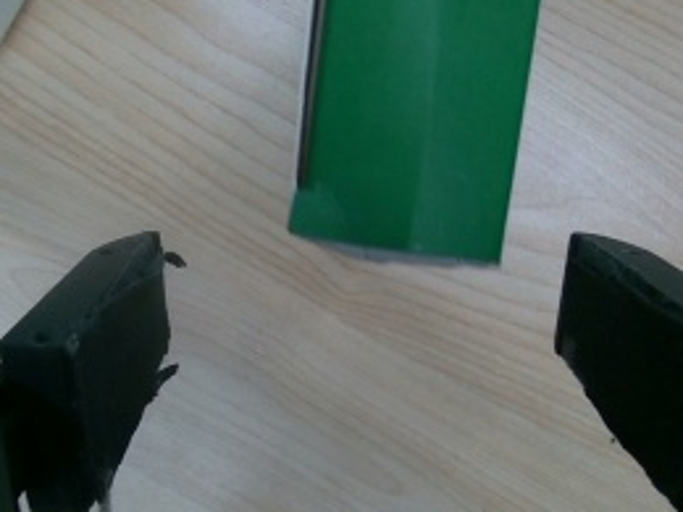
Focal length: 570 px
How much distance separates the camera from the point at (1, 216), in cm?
20.6 centimeters

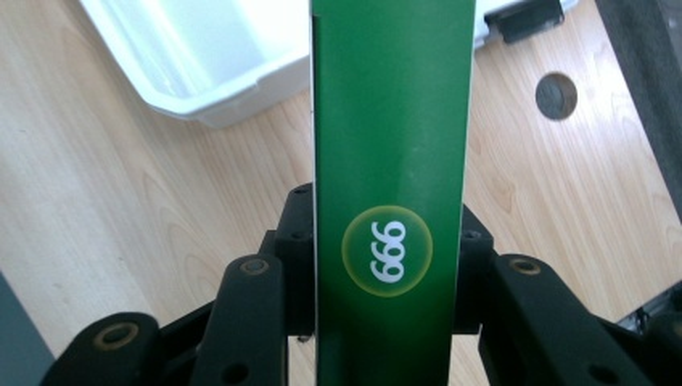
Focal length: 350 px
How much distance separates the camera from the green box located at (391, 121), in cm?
6.5 centimeters

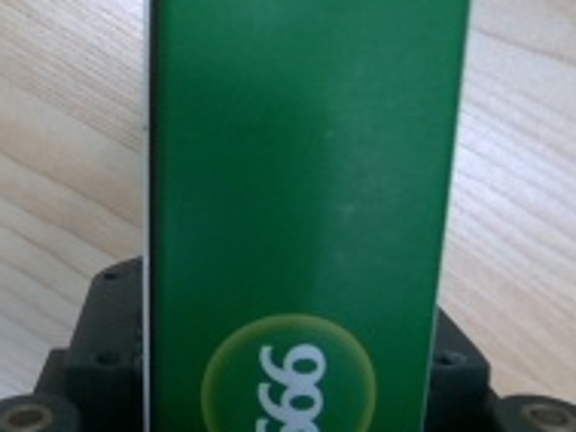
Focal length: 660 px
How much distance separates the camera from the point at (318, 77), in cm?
6.4 centimeters

